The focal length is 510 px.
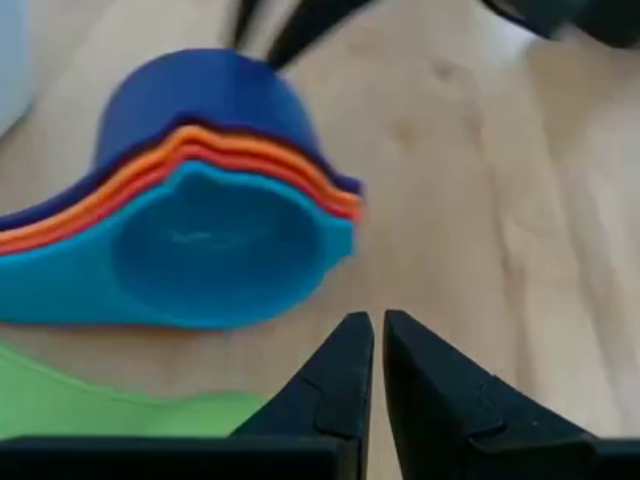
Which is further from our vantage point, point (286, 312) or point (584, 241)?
point (584, 241)

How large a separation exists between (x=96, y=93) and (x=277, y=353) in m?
0.163

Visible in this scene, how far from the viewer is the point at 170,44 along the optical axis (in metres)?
0.296

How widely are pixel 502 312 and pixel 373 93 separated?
6.22 inches

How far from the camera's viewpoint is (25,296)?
0.167 meters

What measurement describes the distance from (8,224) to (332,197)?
10.1 cm

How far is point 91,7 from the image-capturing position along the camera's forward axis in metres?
0.298

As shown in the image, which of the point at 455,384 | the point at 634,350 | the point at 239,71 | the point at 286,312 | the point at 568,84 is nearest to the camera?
the point at 455,384

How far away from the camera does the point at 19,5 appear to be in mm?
207

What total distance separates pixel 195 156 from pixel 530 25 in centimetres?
13.4

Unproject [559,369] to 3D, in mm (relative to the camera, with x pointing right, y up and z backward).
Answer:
(111, -60, -232)

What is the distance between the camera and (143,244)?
173 mm

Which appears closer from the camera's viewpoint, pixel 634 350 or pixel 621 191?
pixel 634 350

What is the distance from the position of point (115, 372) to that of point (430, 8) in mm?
364

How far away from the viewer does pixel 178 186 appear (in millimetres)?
147

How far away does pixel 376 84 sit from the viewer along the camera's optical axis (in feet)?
1.075

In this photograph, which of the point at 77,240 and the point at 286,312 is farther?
the point at 286,312

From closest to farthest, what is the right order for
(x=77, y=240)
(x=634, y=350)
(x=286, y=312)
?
1. (x=77, y=240)
2. (x=286, y=312)
3. (x=634, y=350)

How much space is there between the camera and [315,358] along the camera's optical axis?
0.083 meters

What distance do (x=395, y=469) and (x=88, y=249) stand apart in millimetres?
131

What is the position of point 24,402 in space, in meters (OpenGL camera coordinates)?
(-0.098, -0.054, -0.167)

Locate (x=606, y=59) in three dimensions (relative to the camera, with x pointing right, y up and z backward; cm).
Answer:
(25.3, 16.0, -44.7)

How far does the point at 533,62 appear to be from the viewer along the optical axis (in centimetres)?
40.5
